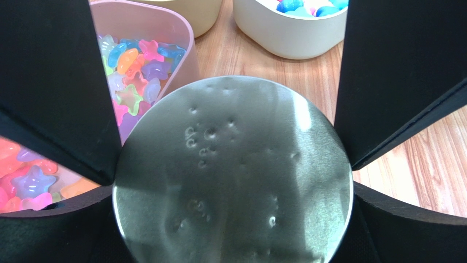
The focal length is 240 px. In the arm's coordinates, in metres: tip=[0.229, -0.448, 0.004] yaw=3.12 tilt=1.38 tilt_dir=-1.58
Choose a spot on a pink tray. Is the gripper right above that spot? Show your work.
Pink tray: at (164, 27)
Spot straight below the gripper: (235, 163)
Offset right in the picture ~ -0.053 m
Offset up in the picture ~ 0.099 m
Picture right, in the arm's axes = (cos(yaw), sin(yaw)) = (cos(3.12), sin(3.12)) = (-1.000, 0.022)
Picture up, in the arm's axes = (-sin(yaw), cos(yaw)) = (-0.022, -1.000)
Move = offset right * picture right + offset up * picture up = -0.053 * (-1.000, 0.022) + 0.099 * (-0.022, -1.000) = (0.051, -0.100) m
Goal = tip + move = (0.229, -0.448) + (0.051, -0.100) = (0.280, -0.548) m
Length of the move = sqrt(0.051**2 + (-0.100)**2) = 0.112 m
Lined up (within 0.02 m)? 0.112 >= 0.02, so no
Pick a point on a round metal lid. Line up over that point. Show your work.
Round metal lid: at (232, 175)
Spot straight below the gripper: (235, 163)
Offset right in the picture ~ 0.003 m
Offset up in the picture ~ -0.031 m
Picture right, in the arm's axes = (cos(yaw), sin(yaw)) = (cos(3.12), sin(3.12)) = (-1.000, 0.022)
Picture up, in the arm's axes = (-sin(yaw), cos(yaw)) = (-0.022, -1.000)
Move = offset right * picture right + offset up * picture up = 0.003 * (-1.000, 0.022) + (-0.031) * (-0.022, -1.000) = (-0.002, 0.031) m
Goal = tip + move = (0.229, -0.448) + (-0.002, 0.031) = (0.227, -0.417) m
Length of the move = sqrt((-0.002)**2 + 0.031**2) = 0.031 m
Already lined up (within 0.02 m)? 0.031 >= 0.02, so no
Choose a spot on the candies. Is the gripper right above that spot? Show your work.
Candies: at (134, 65)
Spot straight below the gripper: (235, 163)
Offset right in the picture ~ -0.076 m
Offset up in the picture ~ 0.073 m
Picture right, in the arm's axes = (cos(yaw), sin(yaw)) = (cos(3.12), sin(3.12)) = (-1.000, 0.022)
Picture up, in the arm's axes = (-sin(yaw), cos(yaw)) = (-0.022, -1.000)
Move = offset right * picture right + offset up * picture up = -0.076 * (-1.000, 0.022) + 0.073 * (-0.022, -1.000) = (0.074, -0.075) m
Goal = tip + move = (0.229, -0.448) + (0.074, -0.075) = (0.303, -0.523) m
Length of the move = sqrt(0.074**2 + (-0.075)**2) = 0.105 m
Lined up (within 0.02 m)? 0.105 >= 0.02, so no
